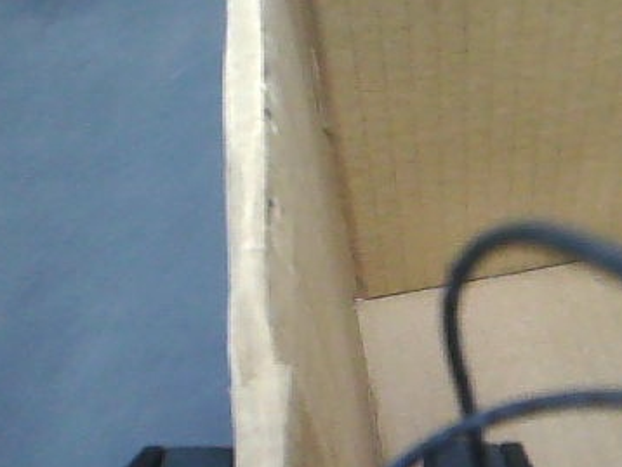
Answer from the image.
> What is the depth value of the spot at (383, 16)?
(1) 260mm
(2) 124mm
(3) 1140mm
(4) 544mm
1
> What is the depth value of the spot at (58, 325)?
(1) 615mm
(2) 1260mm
1
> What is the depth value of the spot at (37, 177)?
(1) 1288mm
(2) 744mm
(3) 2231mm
2
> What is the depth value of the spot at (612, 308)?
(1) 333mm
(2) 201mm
1
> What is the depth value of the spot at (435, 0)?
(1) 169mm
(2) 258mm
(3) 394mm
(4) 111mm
2
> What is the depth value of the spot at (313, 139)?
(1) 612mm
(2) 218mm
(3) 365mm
2
